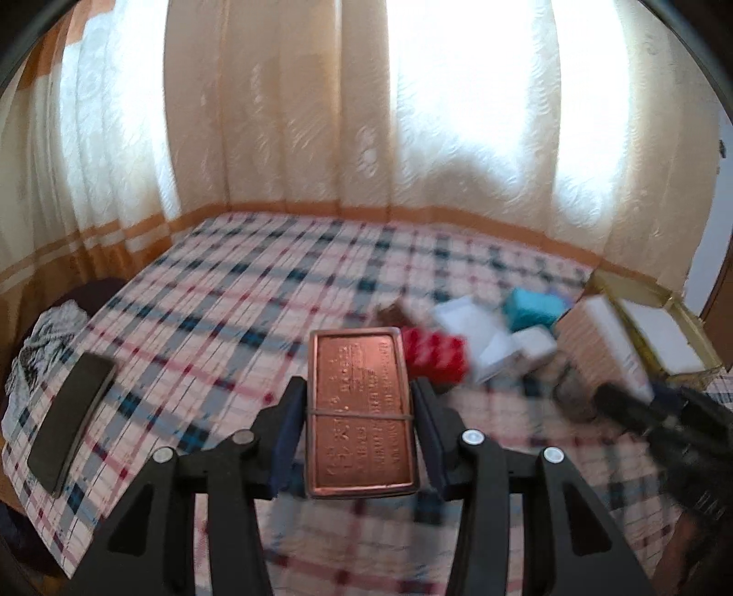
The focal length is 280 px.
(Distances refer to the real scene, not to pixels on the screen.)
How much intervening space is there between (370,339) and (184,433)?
0.157m

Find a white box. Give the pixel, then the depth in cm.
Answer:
(477,330), 22.2 cm

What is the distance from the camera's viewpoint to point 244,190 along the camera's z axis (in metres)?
0.454

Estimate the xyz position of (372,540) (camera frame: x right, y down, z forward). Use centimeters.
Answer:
(0.8, 12.7, 11.9)

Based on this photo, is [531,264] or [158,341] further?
[531,264]

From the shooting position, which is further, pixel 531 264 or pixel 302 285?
pixel 531 264

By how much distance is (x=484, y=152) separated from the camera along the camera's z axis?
353 mm

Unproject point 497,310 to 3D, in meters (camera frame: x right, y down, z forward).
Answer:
(0.153, -0.003, 0.282)

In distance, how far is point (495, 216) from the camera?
0.405 m

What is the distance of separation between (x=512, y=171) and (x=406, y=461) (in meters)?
0.428

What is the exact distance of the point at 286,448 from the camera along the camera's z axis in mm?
82

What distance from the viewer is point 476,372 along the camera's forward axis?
0.198 metres

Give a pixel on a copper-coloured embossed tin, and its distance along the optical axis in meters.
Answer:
(360, 413), 0.103 meters

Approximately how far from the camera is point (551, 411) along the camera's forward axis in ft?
0.595

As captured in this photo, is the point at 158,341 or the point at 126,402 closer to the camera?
the point at 126,402

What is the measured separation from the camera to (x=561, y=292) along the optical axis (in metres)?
0.321

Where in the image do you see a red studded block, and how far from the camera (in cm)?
(433, 351), 18.7 cm

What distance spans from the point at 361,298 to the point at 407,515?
0.686ft

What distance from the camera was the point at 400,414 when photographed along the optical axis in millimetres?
103

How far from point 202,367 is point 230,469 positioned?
178 mm
